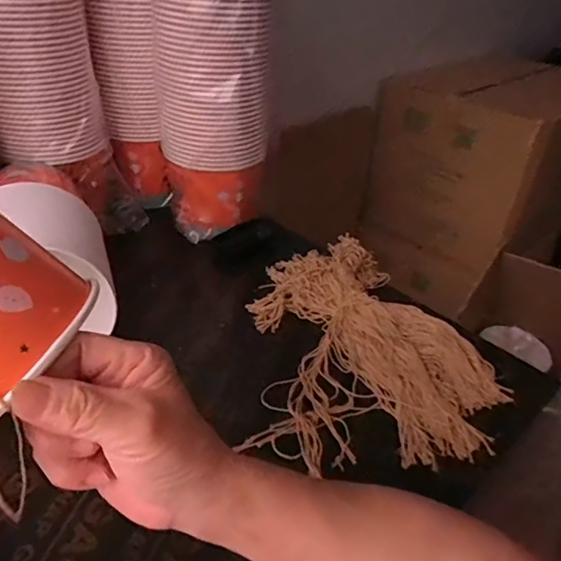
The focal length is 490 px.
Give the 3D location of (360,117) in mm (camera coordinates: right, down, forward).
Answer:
(236, -480, 1446)

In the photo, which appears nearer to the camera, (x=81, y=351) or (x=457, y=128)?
(x=81, y=351)

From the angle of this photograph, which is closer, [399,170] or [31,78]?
[31,78]

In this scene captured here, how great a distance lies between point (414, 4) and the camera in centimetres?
112.3

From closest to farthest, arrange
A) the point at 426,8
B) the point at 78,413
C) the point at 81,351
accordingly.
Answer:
1. the point at 78,413
2. the point at 81,351
3. the point at 426,8

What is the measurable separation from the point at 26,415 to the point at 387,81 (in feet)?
4.288

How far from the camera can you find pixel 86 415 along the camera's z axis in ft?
0.738

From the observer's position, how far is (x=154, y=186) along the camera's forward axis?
33.91 inches

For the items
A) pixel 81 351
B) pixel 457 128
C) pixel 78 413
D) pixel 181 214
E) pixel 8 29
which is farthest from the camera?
pixel 457 128

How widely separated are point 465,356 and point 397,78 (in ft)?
3.051

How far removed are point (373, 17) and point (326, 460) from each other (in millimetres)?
1164

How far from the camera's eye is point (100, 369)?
24.9 centimetres

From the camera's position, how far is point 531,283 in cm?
111.6

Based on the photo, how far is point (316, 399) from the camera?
0.546 metres

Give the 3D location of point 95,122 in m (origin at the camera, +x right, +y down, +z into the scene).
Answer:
(-0.272, -0.231, 0.722)

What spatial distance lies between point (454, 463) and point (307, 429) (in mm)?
149

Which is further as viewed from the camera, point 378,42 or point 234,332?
point 378,42

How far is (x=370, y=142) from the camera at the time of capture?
1.457 meters

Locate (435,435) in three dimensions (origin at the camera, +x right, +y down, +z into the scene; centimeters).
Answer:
(16.1, 16.1, 51.1)

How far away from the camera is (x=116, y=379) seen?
0.252 meters

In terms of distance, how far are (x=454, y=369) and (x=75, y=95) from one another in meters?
0.616

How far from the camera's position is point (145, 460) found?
232mm

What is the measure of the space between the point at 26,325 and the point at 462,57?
3.709ft
